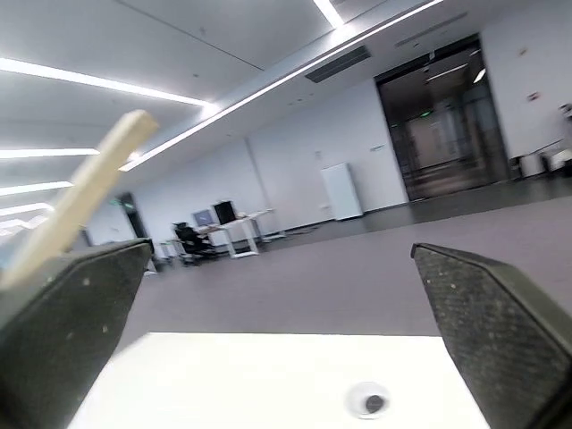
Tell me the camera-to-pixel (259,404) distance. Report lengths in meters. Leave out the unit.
0.378
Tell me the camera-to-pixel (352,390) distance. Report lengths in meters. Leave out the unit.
0.349
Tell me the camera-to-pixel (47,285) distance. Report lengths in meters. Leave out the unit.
0.062
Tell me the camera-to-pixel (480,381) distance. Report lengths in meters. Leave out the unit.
0.071
